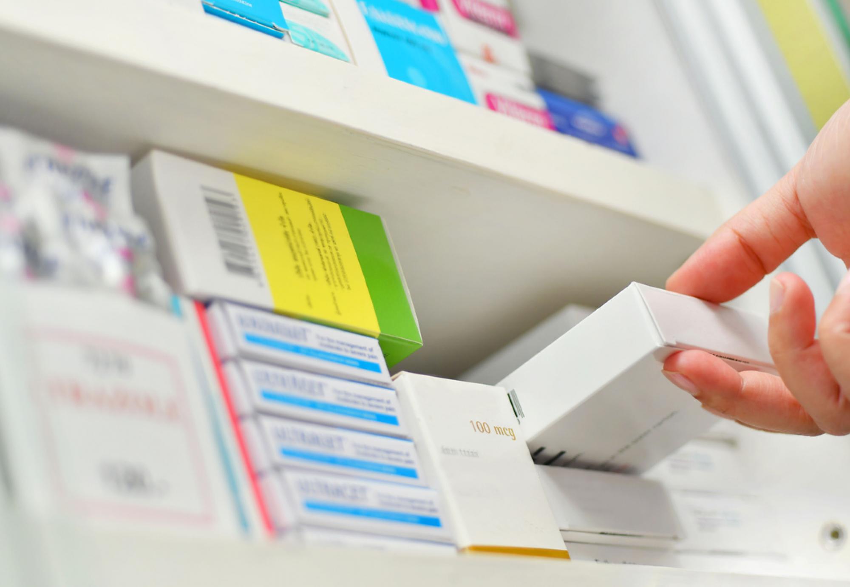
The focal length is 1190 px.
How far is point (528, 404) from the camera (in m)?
0.35
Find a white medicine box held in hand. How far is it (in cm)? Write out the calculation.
Position in the image: (627, 380)
Opposite edges: (525, 434), (760, 316)
Apparent span = √((760 − 525)² + (434 − 316)²) = 263 px
Real span ≈ 7.7 cm
Distance = focal length × real span ÷ apparent span = 1190 × 7.7 ÷ 263 = 34.8 cm
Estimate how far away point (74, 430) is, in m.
0.25
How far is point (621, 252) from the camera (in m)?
0.42
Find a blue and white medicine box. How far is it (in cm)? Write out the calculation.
Position in the image: (586, 123)
Opposite edges: (537, 92), (636, 153)
Apparent span = √((636 − 537)² + (153 − 92)²) = 116 px
Real span ≈ 4.9 cm
Distance = focal length × real span ÷ apparent span = 1190 × 4.9 ÷ 116 = 50.3 cm
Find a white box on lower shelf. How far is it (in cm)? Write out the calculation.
Position in the image: (478, 466)
Opposite edges: (409, 372), (534, 554)
Apparent span = √((534 − 409)² + (554 − 372)²) = 221 px
Real span ≈ 6.0 cm
Distance = focal length × real span ÷ apparent span = 1190 × 6.0 ÷ 221 = 32.3 cm
